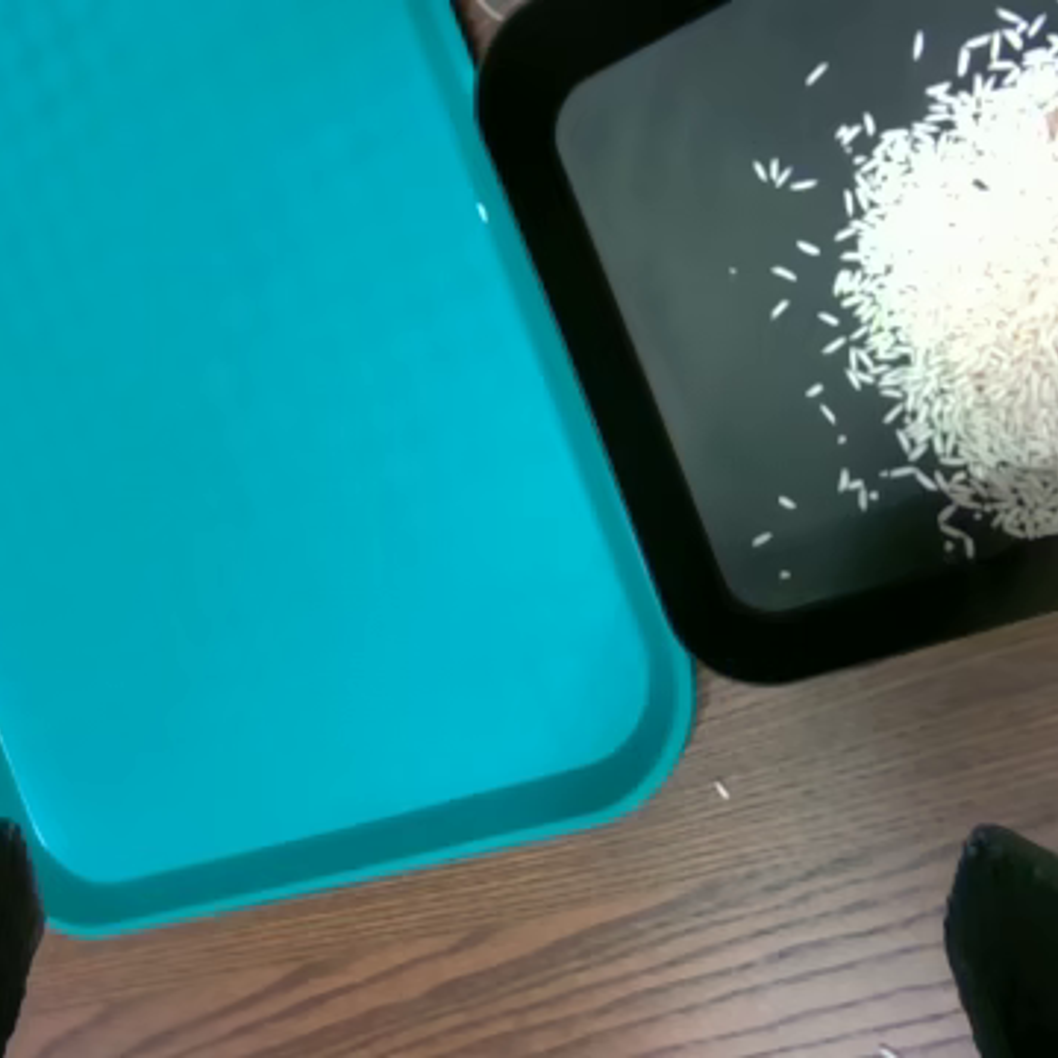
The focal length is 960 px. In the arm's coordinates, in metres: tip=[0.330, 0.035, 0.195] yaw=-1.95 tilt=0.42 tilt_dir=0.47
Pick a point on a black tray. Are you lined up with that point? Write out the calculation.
Black tray: at (715, 439)
Going straight down, the gripper lands at: (708, 544)
Gap right in the picture ≈ 0.001 m
Gap up in the picture ≈ 0.030 m
Picture right, in the arm's axes = (cos(yaw), sin(yaw)) = (cos(-1.95), sin(-1.95)) = (-0.370, -0.929)
Picture up, in the arm's axes = (-sin(yaw), cos(yaw)) = (0.929, -0.370)
Move = gap right × picture right + gap up × picture up = 0.001 × (-0.370, -0.929) + 0.030 × (0.929, -0.370) = (0.028, -0.012) m
Goal = tip + move = (0.330, 0.035) + (0.028, -0.012) = (0.358, 0.023) m
Distance to move = √(0.028² + (-0.012)²) = 0.030 m
Lined up (within 0.02 m)? 0.030 ≥ 0.02, so no
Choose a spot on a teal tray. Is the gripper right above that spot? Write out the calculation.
Teal tray: at (304, 671)
Going straight down, the gripper lands at: (708, 544)
Gap right in the picture ≈ -0.138 m
Gap up in the picture ≈ -0.055 m
Picture right, in the arm's axes = (cos(yaw), sin(yaw)) = (cos(-1.95), sin(-1.95)) = (-0.370, -0.929)
Picture up, in the arm's axes = (-sin(yaw), cos(yaw)) = (0.929, -0.370)
Move = gap right × picture right + gap up × picture up = -0.138 × (-0.370, -0.929) + (-0.055) × (0.929, -0.370) = (0.000, 0.149) m
Goal = tip + move = (0.330, 0.035) + (0.000, 0.149) = (0.330, 0.184) m
Distance to move = √(0.000² + 0.149²) = 0.149 m
Lined up (within 0.02 m)? 0.149 ≥ 0.02, so no
